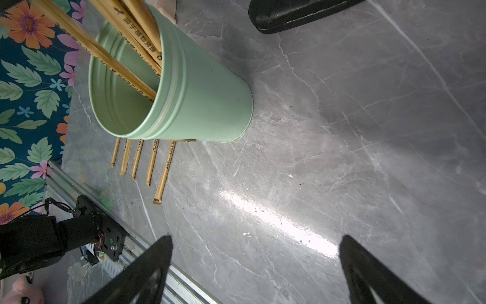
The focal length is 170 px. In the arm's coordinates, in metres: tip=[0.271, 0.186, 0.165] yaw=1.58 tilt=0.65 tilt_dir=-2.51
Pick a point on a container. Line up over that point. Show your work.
Container: at (201, 108)
Going straight down, the gripper lands at: (296, 193)
Gap right in the picture ≈ -0.068 m
Gap up in the picture ≈ 0.090 m
Picture right, in the arm's axes = (cos(yaw), sin(yaw)) = (cos(1.58), sin(1.58)) = (-0.009, 1.000)
Picture up, in the arm's axes = (-sin(yaw), cos(yaw)) = (-1.000, -0.009)
Move = gap right × picture right + gap up × picture up = -0.068 × (-0.009, 1.000) + 0.090 × (-1.000, -0.009) = (-0.089, -0.069) m
Target = tip + move = (0.271, 0.186) + (-0.089, -0.069) = (0.182, 0.117) m
Distance to move = √((-0.089)² + (-0.069)²) = 0.113 m
Already lined up (within 0.02 m)? 0.113 ≥ 0.02, so no
